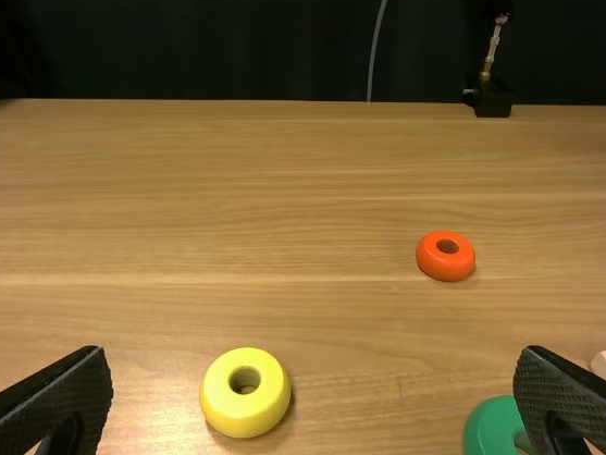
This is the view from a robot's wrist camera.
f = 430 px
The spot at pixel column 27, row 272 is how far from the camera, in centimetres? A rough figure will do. ~32 cm
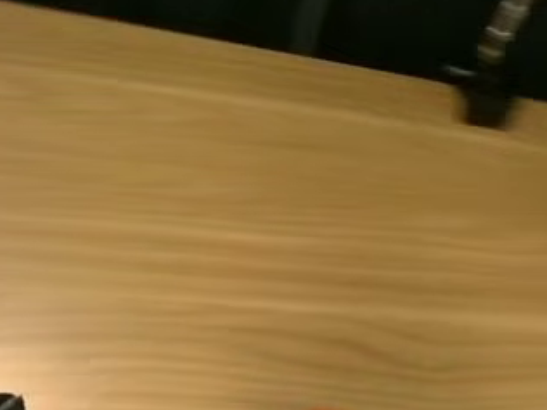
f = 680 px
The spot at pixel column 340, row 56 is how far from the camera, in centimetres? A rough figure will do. ~69 cm
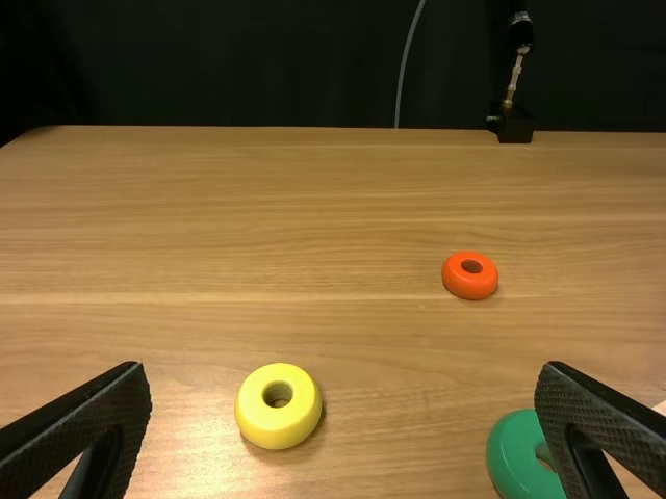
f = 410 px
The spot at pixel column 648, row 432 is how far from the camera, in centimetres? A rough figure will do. ~6 cm
